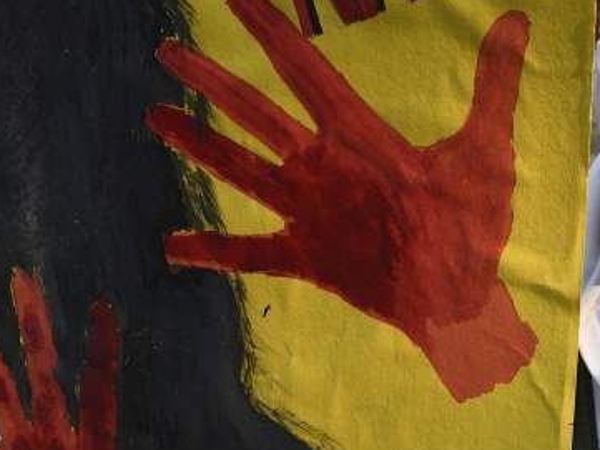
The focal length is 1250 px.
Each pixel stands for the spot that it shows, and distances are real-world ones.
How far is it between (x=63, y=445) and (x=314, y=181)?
37 centimetres

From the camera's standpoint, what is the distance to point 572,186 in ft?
3.29

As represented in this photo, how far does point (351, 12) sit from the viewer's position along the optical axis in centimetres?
103

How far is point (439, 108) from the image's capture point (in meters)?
1.02

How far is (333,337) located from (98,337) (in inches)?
9.1

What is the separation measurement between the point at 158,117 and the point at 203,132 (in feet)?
0.15

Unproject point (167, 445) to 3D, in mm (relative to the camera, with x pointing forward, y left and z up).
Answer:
(1159, 125, -208)

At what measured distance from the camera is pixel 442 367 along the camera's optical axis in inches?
41.6

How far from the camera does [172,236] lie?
3.70 ft

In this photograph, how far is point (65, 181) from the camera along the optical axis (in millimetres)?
1152

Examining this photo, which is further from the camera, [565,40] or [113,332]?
[113,332]

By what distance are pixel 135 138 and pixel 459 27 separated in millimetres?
311

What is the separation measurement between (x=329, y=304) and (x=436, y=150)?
167mm

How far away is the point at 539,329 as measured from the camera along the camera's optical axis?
1.03m

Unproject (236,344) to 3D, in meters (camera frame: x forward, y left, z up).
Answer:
(1.13, 0.06, -0.11)

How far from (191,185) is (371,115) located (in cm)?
18

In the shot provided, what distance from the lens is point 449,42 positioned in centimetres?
101

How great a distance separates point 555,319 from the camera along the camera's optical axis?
3.37ft

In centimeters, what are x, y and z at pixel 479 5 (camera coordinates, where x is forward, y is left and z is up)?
(99, -14, 17)
